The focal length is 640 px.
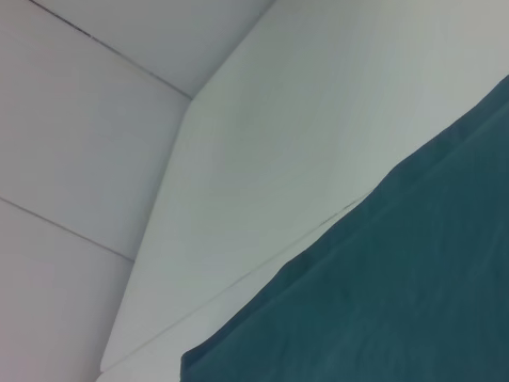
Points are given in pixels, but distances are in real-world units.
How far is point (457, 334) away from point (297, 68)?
1.783 ft

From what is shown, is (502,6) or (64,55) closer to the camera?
(502,6)

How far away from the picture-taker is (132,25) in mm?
1225

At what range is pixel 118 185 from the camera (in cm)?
117.4

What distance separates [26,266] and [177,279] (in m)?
0.305

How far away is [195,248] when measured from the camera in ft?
2.821

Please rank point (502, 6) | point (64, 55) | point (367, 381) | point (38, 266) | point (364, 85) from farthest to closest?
1. point (64, 55)
2. point (38, 266)
3. point (364, 85)
4. point (502, 6)
5. point (367, 381)

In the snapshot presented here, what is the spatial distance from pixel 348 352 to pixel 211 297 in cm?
30.0

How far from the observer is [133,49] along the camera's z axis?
127.2 cm

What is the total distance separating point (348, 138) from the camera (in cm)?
61.2

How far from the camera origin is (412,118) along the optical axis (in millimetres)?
525

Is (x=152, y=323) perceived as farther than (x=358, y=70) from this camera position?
Yes

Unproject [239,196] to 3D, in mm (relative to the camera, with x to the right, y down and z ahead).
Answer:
(-19, 6, 803)

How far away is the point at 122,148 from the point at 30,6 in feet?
1.022

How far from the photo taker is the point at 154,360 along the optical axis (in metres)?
0.781

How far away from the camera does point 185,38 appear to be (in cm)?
122.9

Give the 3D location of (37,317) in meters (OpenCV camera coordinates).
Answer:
(-0.331, 0.194, 0.998)

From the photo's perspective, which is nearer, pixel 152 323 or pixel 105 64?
pixel 152 323

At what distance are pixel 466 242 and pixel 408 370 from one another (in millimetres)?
85

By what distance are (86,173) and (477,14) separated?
2.624 feet

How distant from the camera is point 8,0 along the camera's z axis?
120.4 cm

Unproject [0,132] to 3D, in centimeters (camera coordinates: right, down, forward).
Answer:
(-42.3, -9.7, 109.6)

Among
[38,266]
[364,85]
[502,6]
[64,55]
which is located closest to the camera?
[502,6]
